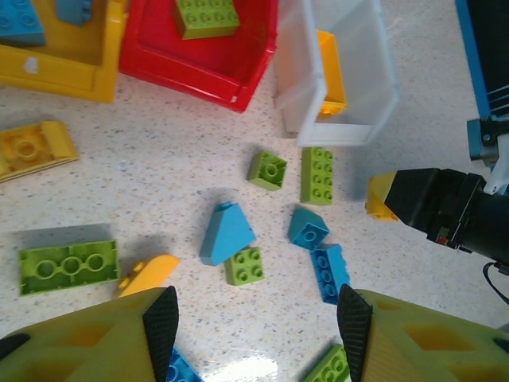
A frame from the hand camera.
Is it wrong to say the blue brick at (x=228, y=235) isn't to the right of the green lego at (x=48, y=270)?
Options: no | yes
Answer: yes
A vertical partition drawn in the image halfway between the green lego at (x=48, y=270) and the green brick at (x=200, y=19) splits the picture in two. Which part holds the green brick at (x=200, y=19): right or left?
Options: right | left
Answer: right
